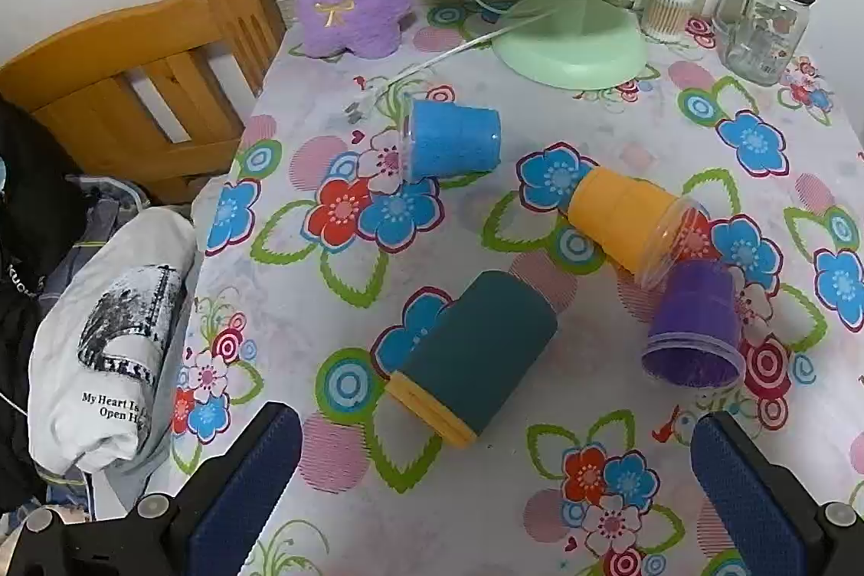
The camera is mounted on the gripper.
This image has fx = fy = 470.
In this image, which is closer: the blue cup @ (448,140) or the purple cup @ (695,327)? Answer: purple cup
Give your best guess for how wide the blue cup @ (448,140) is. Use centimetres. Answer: 8.1
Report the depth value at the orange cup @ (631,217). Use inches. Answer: 12.4
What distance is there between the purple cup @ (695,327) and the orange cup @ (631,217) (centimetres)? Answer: 9.0
